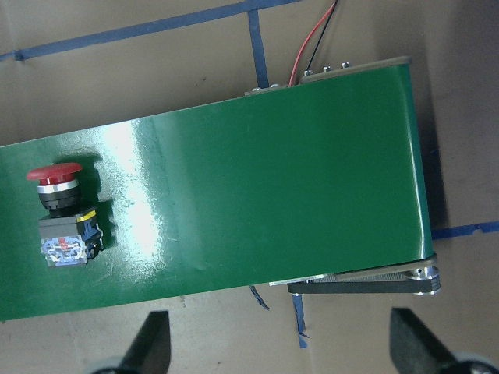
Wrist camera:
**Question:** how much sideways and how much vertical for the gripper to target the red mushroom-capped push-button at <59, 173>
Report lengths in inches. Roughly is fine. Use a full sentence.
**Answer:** Depth aside, aligning with the red mushroom-capped push-button at <59, 173> needs a move of 6 inches left and 2 inches up.

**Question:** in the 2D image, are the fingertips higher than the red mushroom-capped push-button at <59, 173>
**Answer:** No.

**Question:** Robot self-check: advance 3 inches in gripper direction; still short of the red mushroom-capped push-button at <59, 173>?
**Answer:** yes

